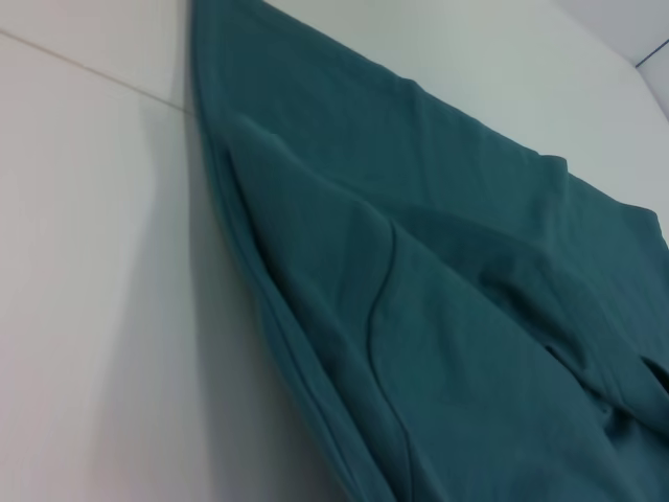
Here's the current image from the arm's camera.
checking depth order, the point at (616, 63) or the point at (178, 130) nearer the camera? the point at (178, 130)
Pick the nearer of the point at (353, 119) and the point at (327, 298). the point at (327, 298)
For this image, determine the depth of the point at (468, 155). 488 millimetres
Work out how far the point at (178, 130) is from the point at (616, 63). 870 millimetres
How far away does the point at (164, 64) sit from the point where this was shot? 329 millimetres
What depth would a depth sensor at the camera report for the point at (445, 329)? 326 millimetres
